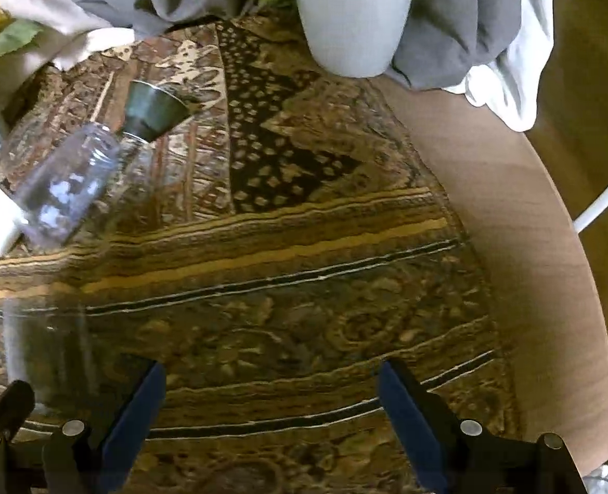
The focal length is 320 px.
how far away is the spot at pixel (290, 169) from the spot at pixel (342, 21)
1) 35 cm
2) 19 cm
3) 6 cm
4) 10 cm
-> 2
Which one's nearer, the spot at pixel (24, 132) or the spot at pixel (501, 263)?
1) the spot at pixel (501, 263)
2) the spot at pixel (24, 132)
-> 1
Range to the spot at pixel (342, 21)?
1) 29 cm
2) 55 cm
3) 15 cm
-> 1
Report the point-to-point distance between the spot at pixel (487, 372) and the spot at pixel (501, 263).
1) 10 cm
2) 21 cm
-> 1
